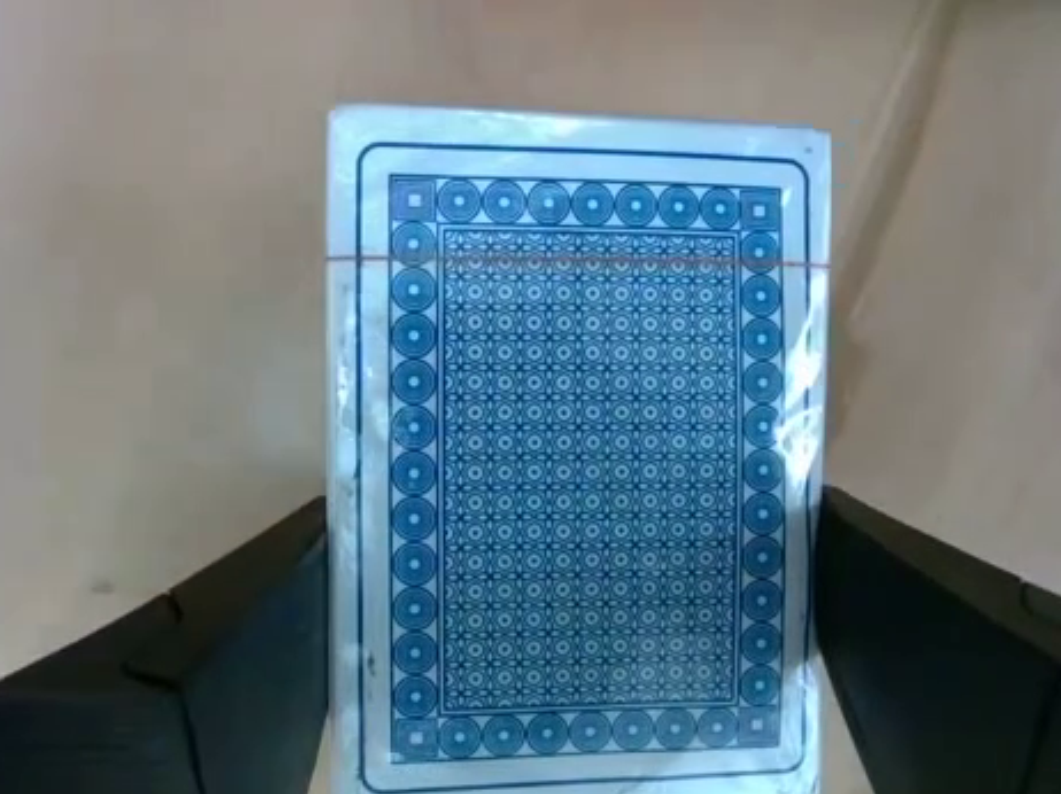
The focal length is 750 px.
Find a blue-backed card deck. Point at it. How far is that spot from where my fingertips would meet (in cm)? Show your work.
Where the fingertips would meet: at (584, 533), depth ≈ 10.9 cm
Blue-backed card deck: at (577, 255), depth ≈ 9.6 cm
Ahead = object depth - fingertip depth = 9.6 - 10.9 = -1.3 cm
Right of the fingertips ≈ -0.2 cm
Down from the fingertips ≈ -3.8 cm
Total distance = sqrt(ahead^2 + right^2 + down^2) = sqrt((-1.3)^2 + (-0.2)^2 + (-3.8)^2) = 4.0 cm
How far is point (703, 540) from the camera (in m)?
0.098
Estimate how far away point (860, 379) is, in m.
0.134
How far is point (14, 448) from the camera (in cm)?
12.1
